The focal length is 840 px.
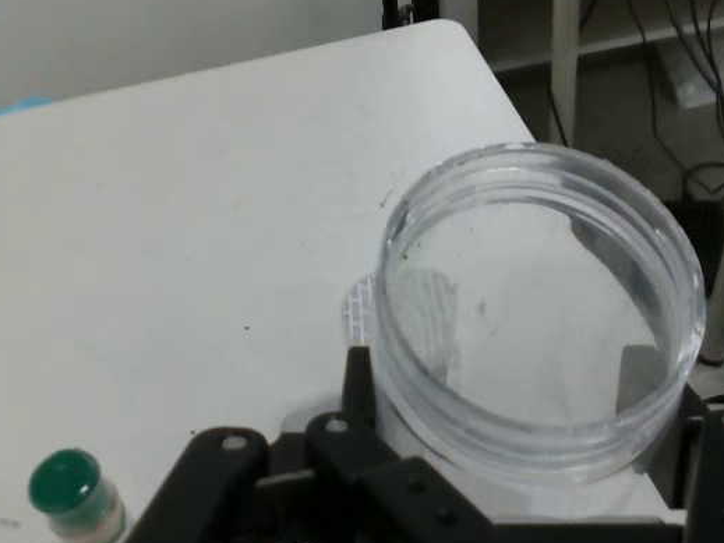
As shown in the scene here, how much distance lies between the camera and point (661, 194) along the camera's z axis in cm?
145.6

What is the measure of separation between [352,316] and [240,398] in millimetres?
157

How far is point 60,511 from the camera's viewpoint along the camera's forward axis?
16.81 inches

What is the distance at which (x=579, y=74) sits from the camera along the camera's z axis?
1.714 metres

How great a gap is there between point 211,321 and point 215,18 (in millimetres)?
682

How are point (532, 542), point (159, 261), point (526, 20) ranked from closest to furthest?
point (532, 542)
point (159, 261)
point (526, 20)

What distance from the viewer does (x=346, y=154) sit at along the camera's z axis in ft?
2.509

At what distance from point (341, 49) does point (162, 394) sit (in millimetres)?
448

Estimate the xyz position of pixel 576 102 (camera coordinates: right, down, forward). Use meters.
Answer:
(0.417, -0.328, 1.655)

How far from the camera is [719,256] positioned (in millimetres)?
1290

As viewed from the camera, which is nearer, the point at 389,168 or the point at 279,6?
the point at 389,168

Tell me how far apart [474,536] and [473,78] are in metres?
0.755

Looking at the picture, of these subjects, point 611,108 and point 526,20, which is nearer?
point 526,20

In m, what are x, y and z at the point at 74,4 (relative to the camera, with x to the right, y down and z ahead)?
(-0.375, -0.349, 1.124)

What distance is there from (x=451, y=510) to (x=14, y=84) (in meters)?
1.199

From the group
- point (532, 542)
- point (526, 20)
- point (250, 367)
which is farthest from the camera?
point (526, 20)

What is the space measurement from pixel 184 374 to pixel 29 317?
0.487 ft

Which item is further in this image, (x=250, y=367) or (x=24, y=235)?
(x=24, y=235)

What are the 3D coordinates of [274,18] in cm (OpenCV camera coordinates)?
(-12.5, -35.9, 121.5)

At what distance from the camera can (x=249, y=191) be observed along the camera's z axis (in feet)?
2.437

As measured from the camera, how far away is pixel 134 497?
54.2cm

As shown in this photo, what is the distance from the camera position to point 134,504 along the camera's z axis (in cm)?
53.8

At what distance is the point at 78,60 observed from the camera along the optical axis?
46.28 inches
